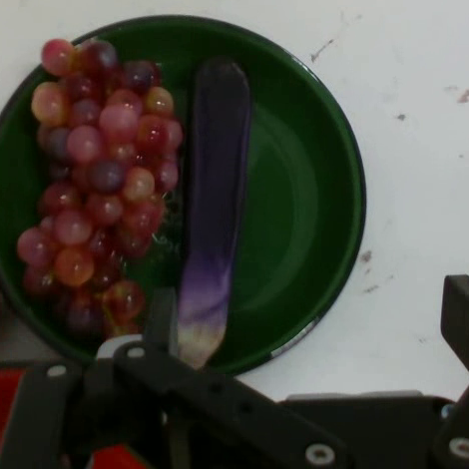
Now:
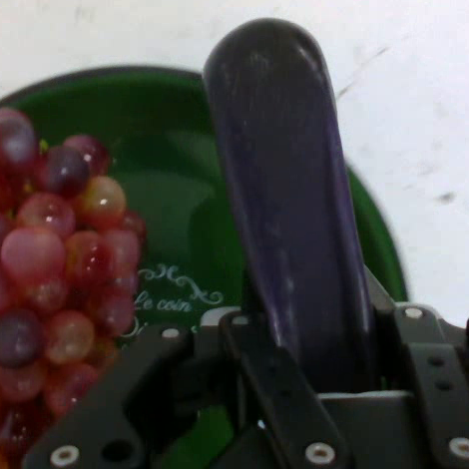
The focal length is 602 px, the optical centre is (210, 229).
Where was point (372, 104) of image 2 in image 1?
[352, 50]
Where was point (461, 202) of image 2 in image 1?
[411, 120]
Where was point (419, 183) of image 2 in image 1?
[382, 106]
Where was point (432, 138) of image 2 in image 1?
[393, 76]
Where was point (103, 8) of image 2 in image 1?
out of view
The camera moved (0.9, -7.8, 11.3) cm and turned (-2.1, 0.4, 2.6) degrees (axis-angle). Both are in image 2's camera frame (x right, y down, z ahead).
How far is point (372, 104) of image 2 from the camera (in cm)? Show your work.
In image 1: (352, 50)
Lens distortion: small
Without the rotation = (352, 50) rotated by (2.1, -0.4, -2.6) degrees = (340, 20)
Parallax in y = 20 - 104 = -84 px
Pixels from centre = 20 - 229 = -209 px
Depth = (focal length * move down - pixels from centre * move ahead) / parallax = (602 * (-7.8) - (-209) * 11.3) / (-84) = (-4695.6 - (-2361.7)) / (-84) = -2333.9 / (-84) = 27.8 cm
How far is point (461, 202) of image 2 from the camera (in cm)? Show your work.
In image 1: (411, 120)
Lens distortion: small
Without the rotation = (411, 120) rotated by (2.1, -0.4, -2.6) degrees = (402, 88)
Parallax in y = 88 - 202 = -114 px
Pixels from centre = 88 - 229 = -141 px
Depth = (focal length * move down - pixels from centre * move ahead) / parallax = (602 * (-7.8) - (-141) * 11.3) / (-114) = (-4695.6 - (-1593.3)) / (-114) = -3102.3 / (-114) = 27.2 cm
